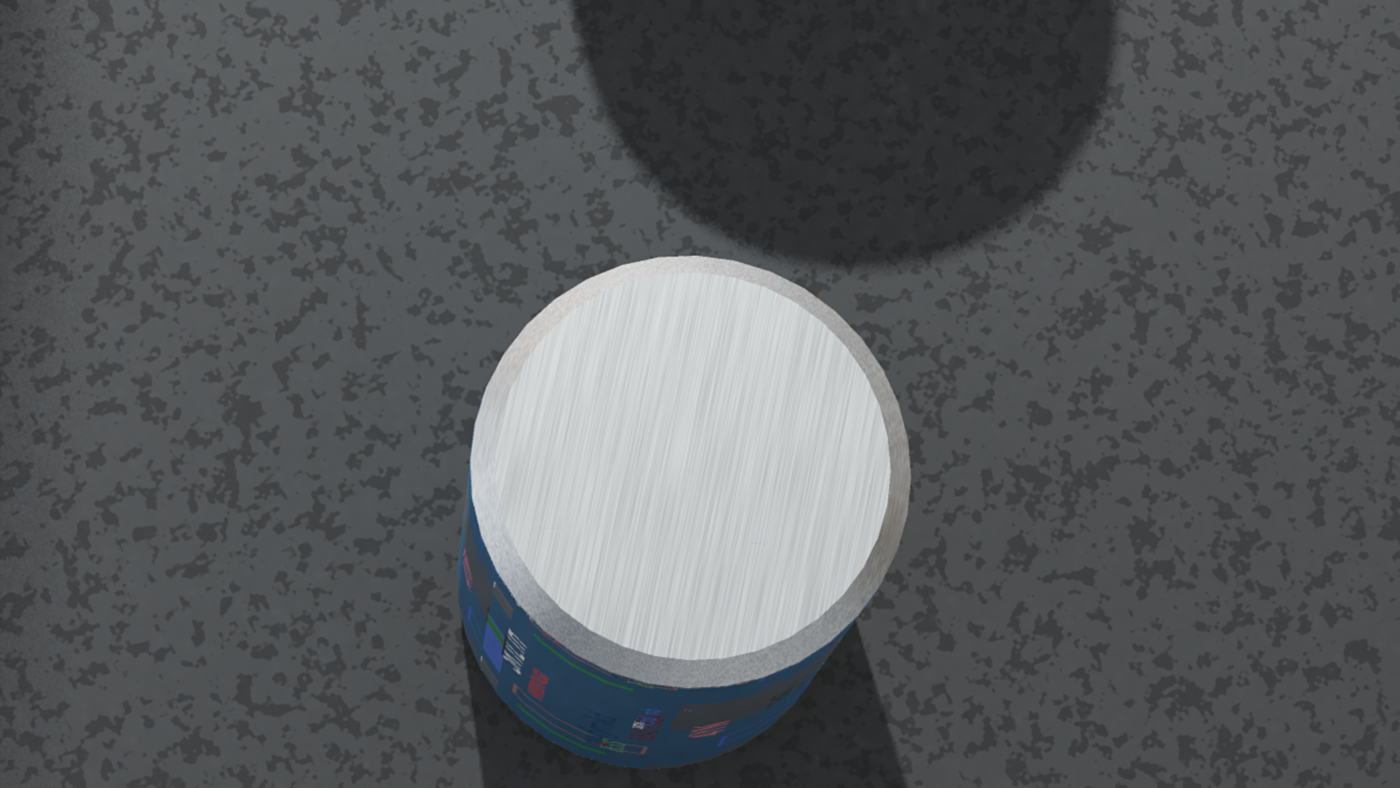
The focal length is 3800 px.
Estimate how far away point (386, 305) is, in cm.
74.7
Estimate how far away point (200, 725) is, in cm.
72.5
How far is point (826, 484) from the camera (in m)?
0.63
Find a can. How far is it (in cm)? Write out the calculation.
Position in the image: (676, 508)
Opposite edges: (467, 487), (899, 541)
Apparent size = √((899 - 467)² + (541 - 487)²) = 435 px
Actual size ≈ 7.3 cm
Depth = focal length · actual size / apparent size = 3800 · 7.3 / 435 = 63.8 cm
